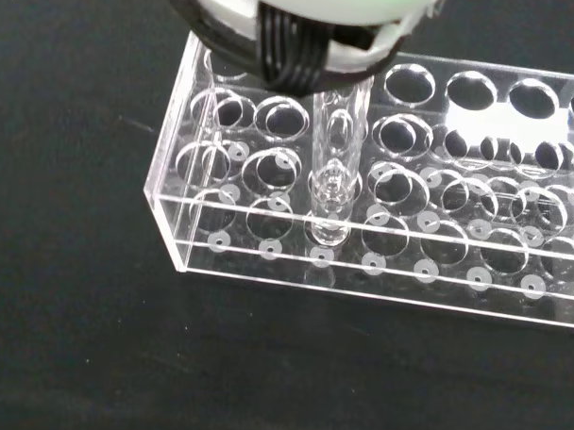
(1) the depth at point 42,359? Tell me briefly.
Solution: Point 42,359 sits 0.247 m from the camera.
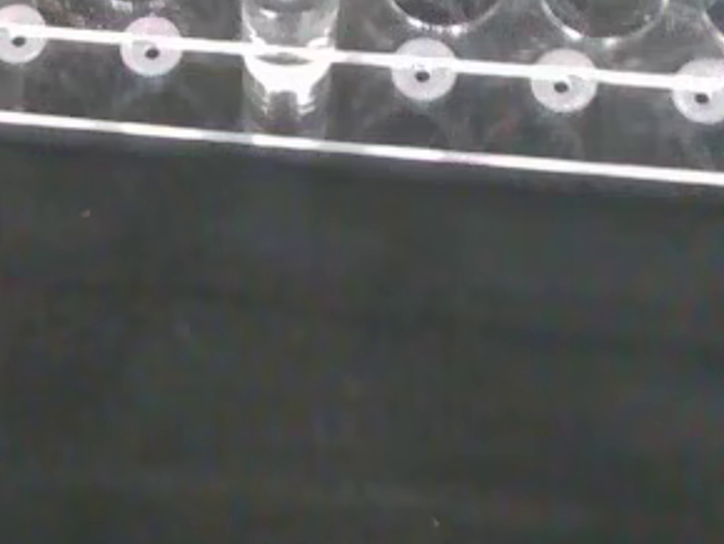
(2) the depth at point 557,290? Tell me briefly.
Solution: Point 557,290 sits 0.266 m from the camera.
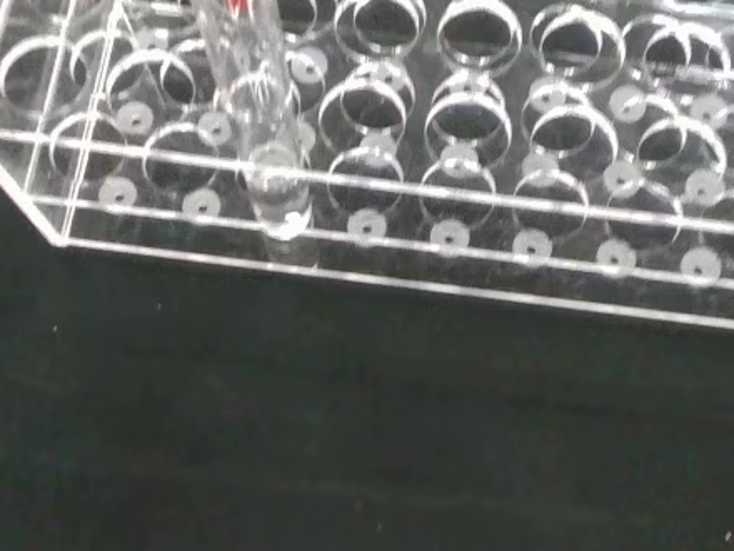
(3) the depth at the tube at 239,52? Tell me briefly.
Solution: The tube at 239,52 sits 0.214 m from the camera.
